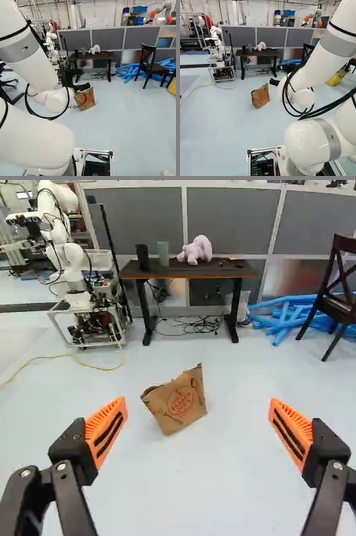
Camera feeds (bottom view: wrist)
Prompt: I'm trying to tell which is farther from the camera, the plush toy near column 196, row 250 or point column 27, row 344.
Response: point column 27, row 344

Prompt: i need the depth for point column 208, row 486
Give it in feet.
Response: 2.7 feet

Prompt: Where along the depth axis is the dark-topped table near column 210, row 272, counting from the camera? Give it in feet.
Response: 4.6 feet

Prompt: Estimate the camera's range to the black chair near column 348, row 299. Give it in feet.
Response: 3.9 feet

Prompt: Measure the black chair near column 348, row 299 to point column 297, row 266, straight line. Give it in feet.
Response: 2.8 feet

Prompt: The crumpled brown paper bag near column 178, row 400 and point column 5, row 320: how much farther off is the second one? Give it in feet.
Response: 4.6 feet

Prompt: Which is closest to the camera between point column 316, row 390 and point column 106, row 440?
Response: point column 106, row 440

